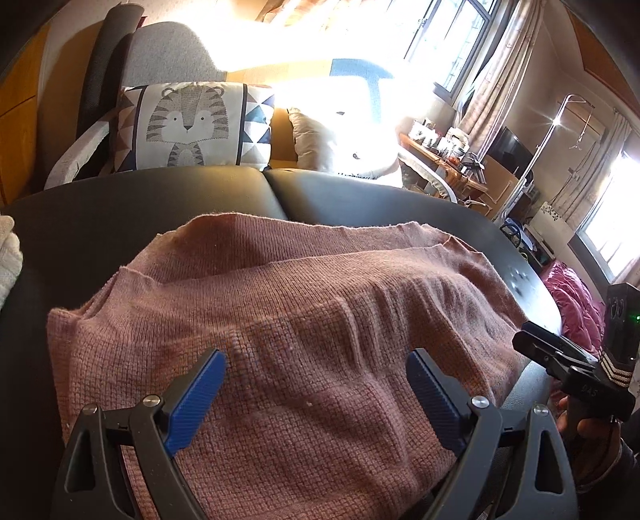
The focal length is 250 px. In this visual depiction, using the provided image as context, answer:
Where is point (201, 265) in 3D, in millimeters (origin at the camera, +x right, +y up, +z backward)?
(-93, 10, -188)

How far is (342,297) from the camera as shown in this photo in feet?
0.580

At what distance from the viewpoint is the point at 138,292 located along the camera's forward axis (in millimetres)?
151

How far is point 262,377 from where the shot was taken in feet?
0.439

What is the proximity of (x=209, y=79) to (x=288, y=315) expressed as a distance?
872mm

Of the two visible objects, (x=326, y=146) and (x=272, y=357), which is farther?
(x=326, y=146)

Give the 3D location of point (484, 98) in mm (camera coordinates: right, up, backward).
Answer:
(1226, 1296, -1092)

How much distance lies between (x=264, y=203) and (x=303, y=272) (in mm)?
169

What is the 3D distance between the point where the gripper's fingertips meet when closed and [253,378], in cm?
4.2

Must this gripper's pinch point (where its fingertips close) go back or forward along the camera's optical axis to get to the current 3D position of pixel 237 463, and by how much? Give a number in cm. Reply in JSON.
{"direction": "back", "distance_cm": 3.1}

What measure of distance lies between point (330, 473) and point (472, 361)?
14.7 centimetres

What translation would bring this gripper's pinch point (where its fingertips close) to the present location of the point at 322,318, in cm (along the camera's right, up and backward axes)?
(0.6, 0.8, -3.3)

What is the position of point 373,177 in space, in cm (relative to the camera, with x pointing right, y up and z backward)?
(23.9, 40.8, -91.5)

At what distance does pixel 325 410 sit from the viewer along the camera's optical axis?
0.425 ft

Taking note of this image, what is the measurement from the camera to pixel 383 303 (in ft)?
0.605

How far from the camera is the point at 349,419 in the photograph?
0.127 m

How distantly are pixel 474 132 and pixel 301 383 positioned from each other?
6.419 ft

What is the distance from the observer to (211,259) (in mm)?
192

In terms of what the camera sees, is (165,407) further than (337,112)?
No

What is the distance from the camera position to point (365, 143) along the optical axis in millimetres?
861

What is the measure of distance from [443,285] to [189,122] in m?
0.761

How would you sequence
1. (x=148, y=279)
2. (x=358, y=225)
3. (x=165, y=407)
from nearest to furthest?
(x=165, y=407) < (x=148, y=279) < (x=358, y=225)

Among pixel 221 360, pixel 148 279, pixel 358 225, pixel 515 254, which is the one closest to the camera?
pixel 221 360

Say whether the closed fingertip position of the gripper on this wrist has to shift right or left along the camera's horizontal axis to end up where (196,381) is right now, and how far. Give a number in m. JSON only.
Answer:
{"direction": "left", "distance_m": 0.045}

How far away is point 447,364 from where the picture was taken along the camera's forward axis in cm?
17.6

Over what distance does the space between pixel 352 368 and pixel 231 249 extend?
0.134 meters

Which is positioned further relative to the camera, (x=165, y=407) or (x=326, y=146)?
(x=326, y=146)
